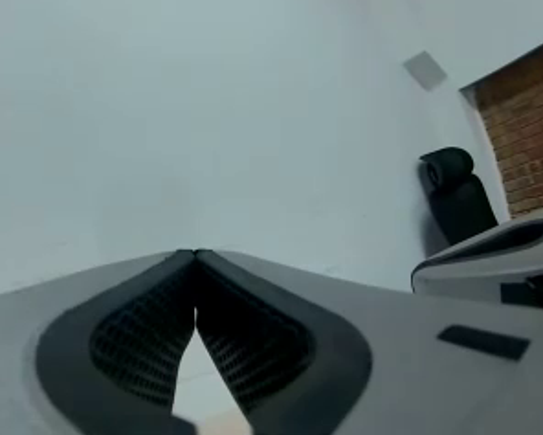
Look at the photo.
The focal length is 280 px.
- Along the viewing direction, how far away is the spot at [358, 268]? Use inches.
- I'd say 37.8 in.
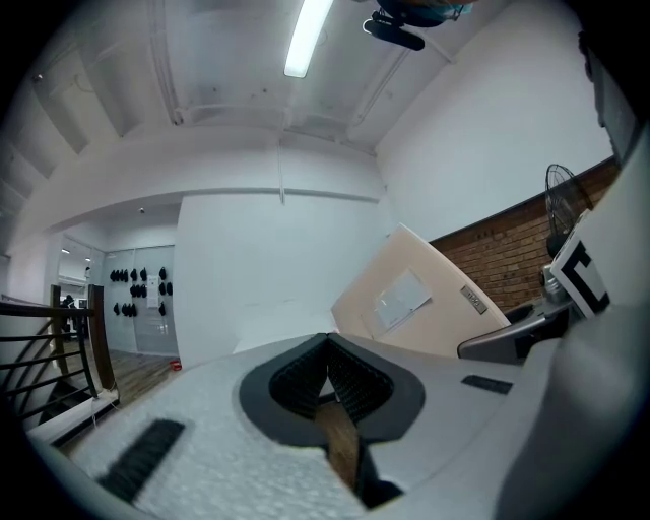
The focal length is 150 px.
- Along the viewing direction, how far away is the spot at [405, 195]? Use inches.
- I'd say 68.3 in.
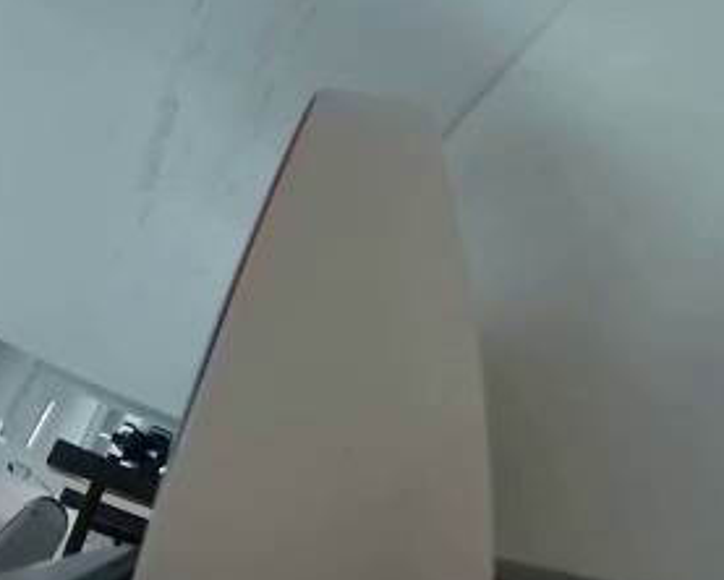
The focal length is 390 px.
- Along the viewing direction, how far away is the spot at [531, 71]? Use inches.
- I'd say 13.9 in.
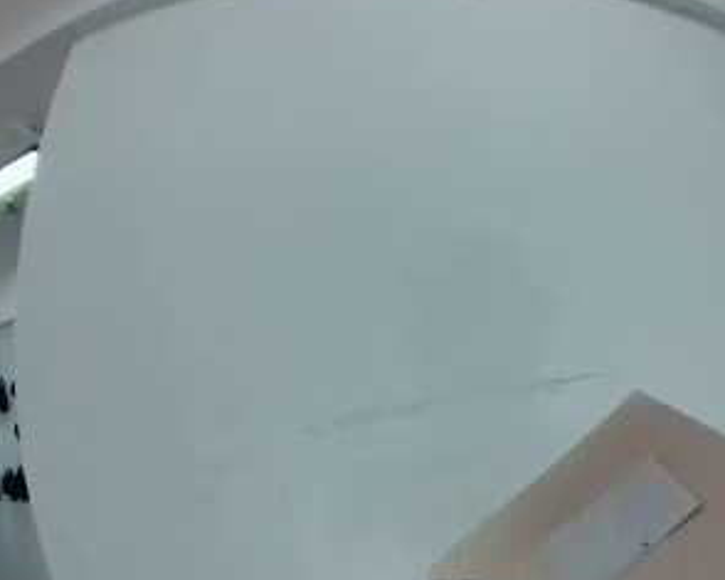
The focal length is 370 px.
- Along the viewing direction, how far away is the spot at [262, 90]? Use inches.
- I'd say 30.5 in.
